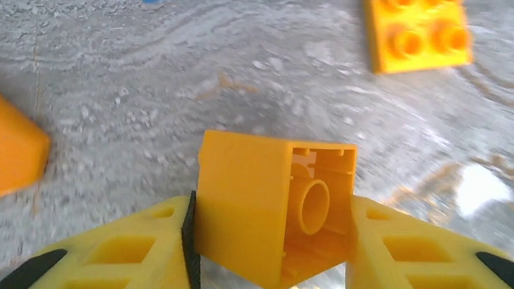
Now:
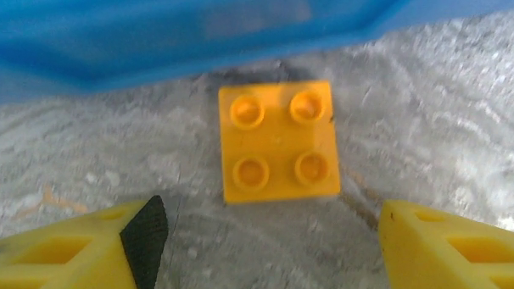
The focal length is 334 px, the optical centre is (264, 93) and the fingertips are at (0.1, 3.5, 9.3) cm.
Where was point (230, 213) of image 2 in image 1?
[375, 87]
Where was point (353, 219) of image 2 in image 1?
[468, 88]
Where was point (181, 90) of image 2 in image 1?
out of view
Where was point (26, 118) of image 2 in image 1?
[194, 15]
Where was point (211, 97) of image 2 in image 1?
out of view
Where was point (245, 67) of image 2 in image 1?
out of view
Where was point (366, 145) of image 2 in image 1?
[476, 31]
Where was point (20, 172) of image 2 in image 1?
[196, 62]
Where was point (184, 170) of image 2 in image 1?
[335, 55]
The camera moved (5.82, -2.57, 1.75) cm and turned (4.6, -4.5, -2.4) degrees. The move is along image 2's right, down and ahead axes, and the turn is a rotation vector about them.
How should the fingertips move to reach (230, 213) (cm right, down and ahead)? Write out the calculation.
Match in image 1: (375, 87)
Lens distortion: small
Corrected for the turn = (375, 87) rotated by (-4.6, 4.5, 2.4) degrees = (405, 119)
Shift in x = 405 - 230 = 175 px
Pixels from centre = 405 - 264 = 141 px
Depth = (focal length * move right - pixels from centre * move ahead) / shift = (334 * 5.82 - 141 * 1.75) / 175 = (1943.88 - 246.75) / 175 = 1697.13 / 175 = 9.7 cm
Right of the camera = (x - centre x) * depth / focal length = (230 - 264) * 9.7 / 334 = -1.0 cm
Down from the camera = (y - centre y) * depth / focal length = (213 - 93) * 9.7 / 334 = 3.5 cm
Offset = (right, down, depth) - fingertips = (-1.0, 3.5, 9.7) - (0.1, 3.5, 9.3) = (-1.1, 0.0, 0.4) cm
Between the fingers? yes
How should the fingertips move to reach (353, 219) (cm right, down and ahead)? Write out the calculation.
Match in image 1: (468, 88)
Lens distortion: small
Corrected for the turn = (468, 88) rotated by (-4.6, 4.5, 2.4) degrees = (506, 125)
Shift in x = 506 - 353 = 153 px
Pixels from centre = 506 - 264 = 242 px
Depth = (focal length * move right - pixels from centre * move ahead) / shift = (334 * 5.82 - 242 * 1.75) / 153 = (1943.88 - 423.5) / 153 = 1520.38 / 153 = 9.9 cm
Right of the camera = (x - centre x) * depth / focal length = (353 - 264) * 9.9 / 334 = 2.6 cm
Down from the camera = (y - centre y) * depth / focal length = (219 - 93) * 9.9 / 334 = 3.7 cm
Offset = (right, down, depth) - fingertips = (2.6, 3.7, 9.9) - (0.1, 3.5, 9.3) = (2.5, 0.2, 0.6) cm
Between the fingers? maybe
